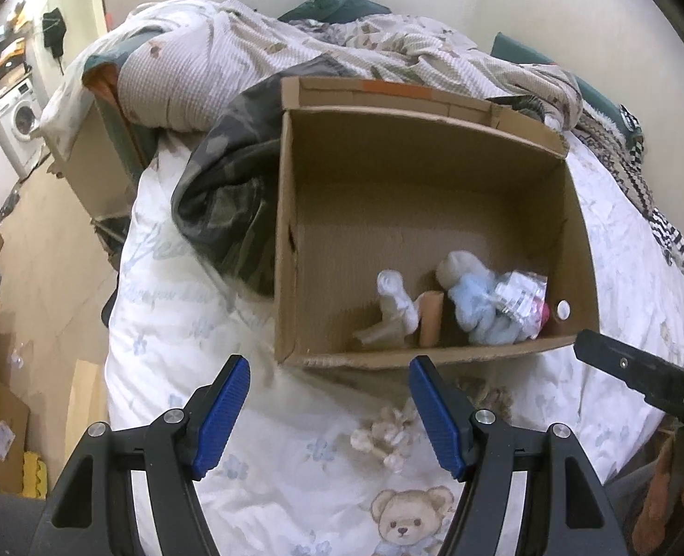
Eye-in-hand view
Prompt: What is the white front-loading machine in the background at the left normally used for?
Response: It is normally used for washing clothes.

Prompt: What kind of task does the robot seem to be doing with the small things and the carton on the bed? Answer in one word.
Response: Packing

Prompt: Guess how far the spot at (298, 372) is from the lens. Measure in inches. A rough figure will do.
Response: 9 in

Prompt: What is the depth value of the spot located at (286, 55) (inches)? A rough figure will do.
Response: 15 in

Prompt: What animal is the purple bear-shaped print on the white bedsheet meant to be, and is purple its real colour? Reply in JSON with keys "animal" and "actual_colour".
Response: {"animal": "teddy bear", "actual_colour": "light brown or beige, not purple"}

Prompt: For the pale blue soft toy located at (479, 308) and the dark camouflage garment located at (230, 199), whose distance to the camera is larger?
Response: The dark camouflage garment

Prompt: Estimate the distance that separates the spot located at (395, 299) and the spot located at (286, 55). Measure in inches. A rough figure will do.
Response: 18 in

